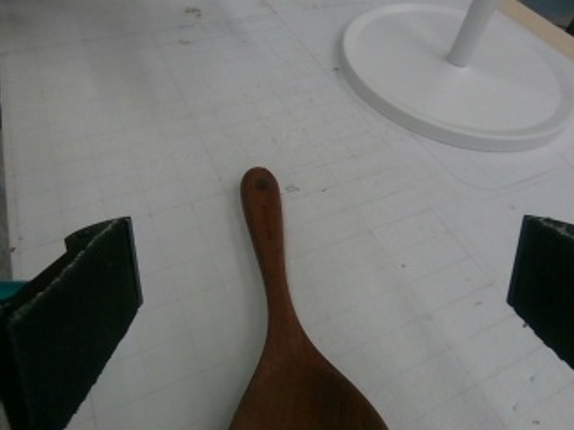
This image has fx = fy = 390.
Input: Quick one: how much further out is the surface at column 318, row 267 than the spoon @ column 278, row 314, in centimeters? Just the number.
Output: 3
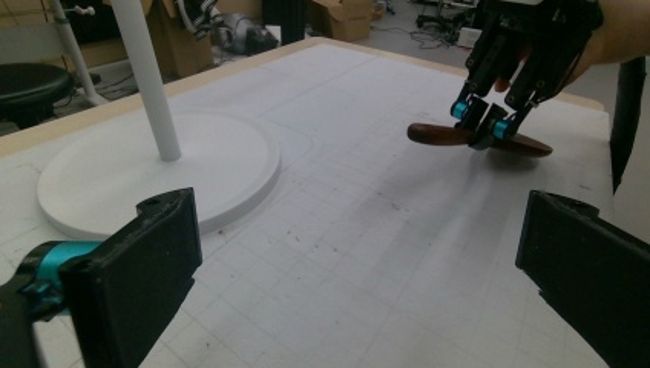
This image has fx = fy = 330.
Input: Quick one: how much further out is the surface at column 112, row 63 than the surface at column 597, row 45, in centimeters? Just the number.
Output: 186
